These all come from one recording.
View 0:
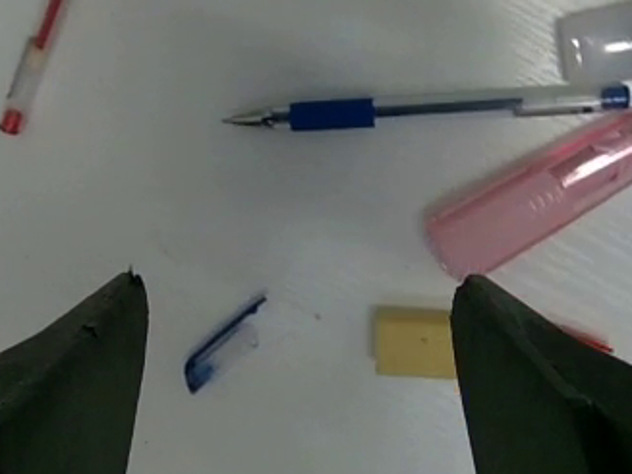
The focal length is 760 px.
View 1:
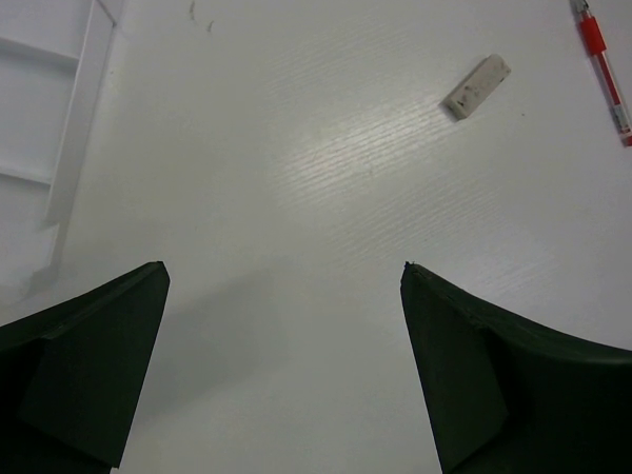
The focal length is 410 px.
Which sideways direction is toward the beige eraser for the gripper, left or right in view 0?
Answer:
Right.
